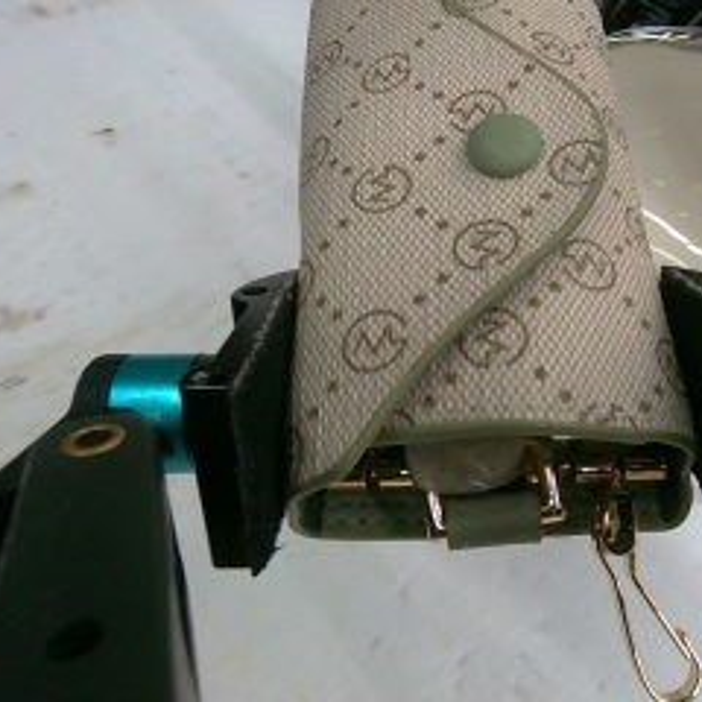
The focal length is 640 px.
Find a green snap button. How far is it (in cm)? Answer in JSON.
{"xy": [504, 138], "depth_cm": 10.2}
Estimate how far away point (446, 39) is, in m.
0.12
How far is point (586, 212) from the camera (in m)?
0.10
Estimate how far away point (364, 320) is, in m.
0.10
